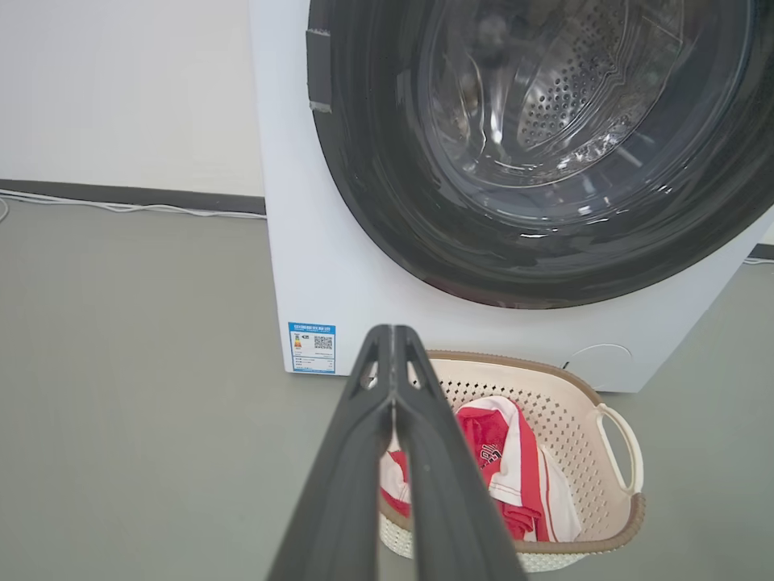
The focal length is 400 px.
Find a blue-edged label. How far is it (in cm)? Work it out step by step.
Location: (311, 337)
Edge pixels: (291, 347), (335, 348)
Size in the image = sqrt((335 - 291)**2 + (348 - 347)**2) = 44 px
Actual size ~ 6.5 cm
Distance = focal length * actual size / size in the image = 400 * 6.5 / 44 = 59.1 cm
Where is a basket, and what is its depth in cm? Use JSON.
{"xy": [565, 410], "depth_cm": 51.8}
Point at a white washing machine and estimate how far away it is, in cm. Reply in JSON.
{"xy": [537, 156], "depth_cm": 43.7}
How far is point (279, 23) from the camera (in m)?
0.326
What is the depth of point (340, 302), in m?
0.525
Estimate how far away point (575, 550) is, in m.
0.365
